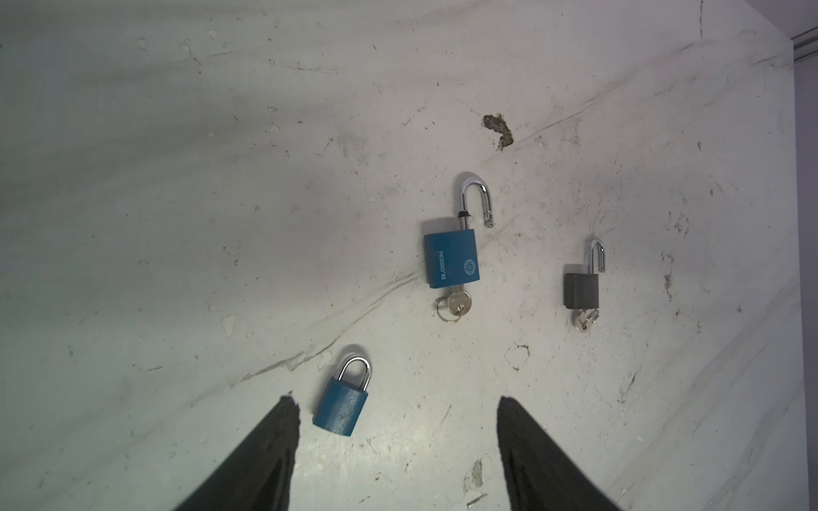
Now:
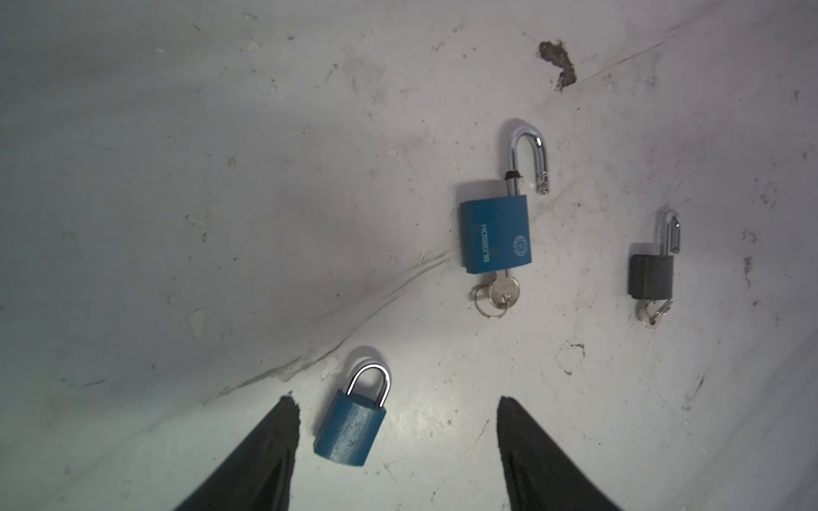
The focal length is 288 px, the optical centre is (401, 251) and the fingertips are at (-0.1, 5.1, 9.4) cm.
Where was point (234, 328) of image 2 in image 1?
[255, 329]
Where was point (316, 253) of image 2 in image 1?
[316, 273]
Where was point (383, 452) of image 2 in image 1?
[366, 429]
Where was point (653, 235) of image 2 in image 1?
[583, 258]
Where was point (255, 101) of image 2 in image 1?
[274, 166]
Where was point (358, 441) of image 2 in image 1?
[346, 415]
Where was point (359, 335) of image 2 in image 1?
[347, 335]
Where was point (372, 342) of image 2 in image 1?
[357, 341]
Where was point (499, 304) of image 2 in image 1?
[456, 312]
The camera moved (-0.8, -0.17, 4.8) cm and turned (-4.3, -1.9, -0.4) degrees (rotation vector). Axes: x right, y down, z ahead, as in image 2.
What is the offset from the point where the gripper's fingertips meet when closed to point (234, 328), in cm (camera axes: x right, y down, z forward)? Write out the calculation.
In image 1: (255, 329)
Lens distortion: small
Without the rotation = (255, 329) rotated by (4.3, 1.9, 0.4) degrees = (269, 304)
Disparity in x = 269 - 234 = 35 px
Pixels from centre = 269 - 401 = -132 px
Depth = (focal length * move right - pixels from centre * move ahead) / disparity = (288 * (-0.8) - (-132) * 4.8) / 35 = (-230.4 - (-633.6)) / 35 = 403.2 / 35 = 11.5 cm
Right of the camera: about -6.7 cm
Down from the camera: about 2.9 cm
From the fingertips = (right, down, depth) - fingertips = (-6.7, 2.9, 11.5) - (-0.1, 5.1, 9.4) = (-6.6, -2.2, 2.1) cm
Is that point where the fingertips would close? no
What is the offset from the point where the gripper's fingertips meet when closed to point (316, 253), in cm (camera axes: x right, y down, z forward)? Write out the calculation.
In image 1: (316, 273)
Lens distortion: small
Without the rotation = (316, 273) rotated by (4.3, 1.9, 0.4) degrees = (326, 251)
Disparity in x = 326 - 316 = 10 px
Pixels from centre = 326 - 401 = -75 px
Depth = (focal length * move right - pixels from centre * move ahead) / disparity = (288 * (-0.8) - (-75) * 4.8) / 10 = (-230.4 - (-360)) / 10 = 129.6 / 10 = 13.0 cm
Right of the camera = (x - centre x) * depth / focal length = (316 - 401) * 13.0 / 288 = -3.8 cm
Down from the camera = (y - centre y) * depth / focal length = (253 - 251) * 13.0 / 288 = 0.1 cm
From the fingertips = (right, down, depth) - fingertips = (-3.8, 0.1, 13.0) - (-0.1, 5.1, 9.4) = (-3.7, -5.0, 3.6) cm
Is that point where the fingertips would close? no
